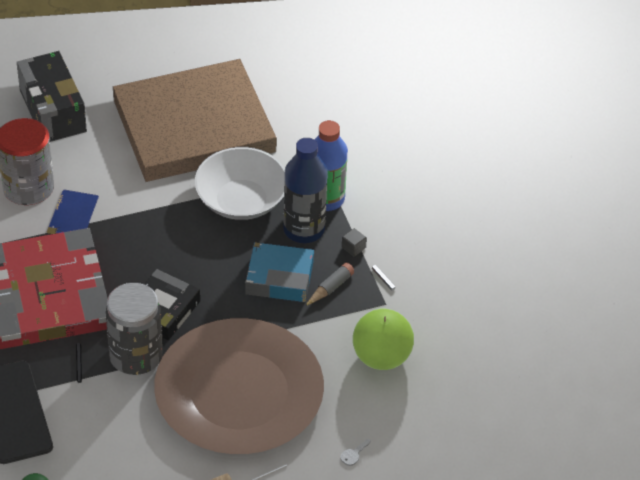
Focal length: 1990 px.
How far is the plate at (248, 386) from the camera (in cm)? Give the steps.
Physical size ~ 22.3 cm
Opposite edges: (154, 386), (323, 386)
Apparent size = 323 - 154 = 169 px
Depth = focal length * physical size / apparent size = 1990 * 22.3 / 169 = 262.6 cm
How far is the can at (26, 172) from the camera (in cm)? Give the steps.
Physical size ~ 12.6 cm
Opposite edges: (20, 118), (30, 204)
Apparent size = sqrt((30 - 20)**2 + (204 - 118)**2) = 87 px
Depth = focal length * physical size / apparent size = 1990 * 12.6 / 87 = 288.2 cm
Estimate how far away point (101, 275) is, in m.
2.733
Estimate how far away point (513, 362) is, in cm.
268.7
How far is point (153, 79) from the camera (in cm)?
298.1
